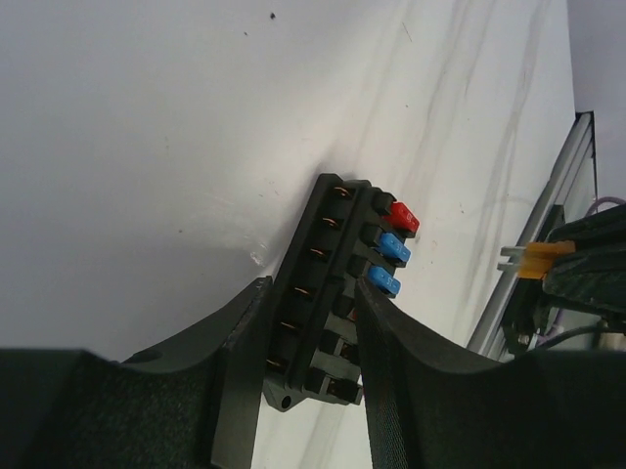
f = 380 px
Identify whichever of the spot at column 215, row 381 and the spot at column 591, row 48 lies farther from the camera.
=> Of the spot at column 215, row 381 and the spot at column 591, row 48, the camera is farther from the spot at column 591, row 48.
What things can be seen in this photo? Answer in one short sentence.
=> A black fuse box with colored fuses sits on a white surface, with black gripper fingers in front and part of another robotic device at the right.
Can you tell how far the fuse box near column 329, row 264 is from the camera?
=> The fuse box near column 329, row 264 is at a depth of 0.157 meters.
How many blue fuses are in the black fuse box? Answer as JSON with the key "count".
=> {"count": 2}
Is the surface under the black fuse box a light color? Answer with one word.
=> Yes
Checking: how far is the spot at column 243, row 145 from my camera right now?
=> The photo places the spot at column 243, row 145 at a depth of 0.148 meters.
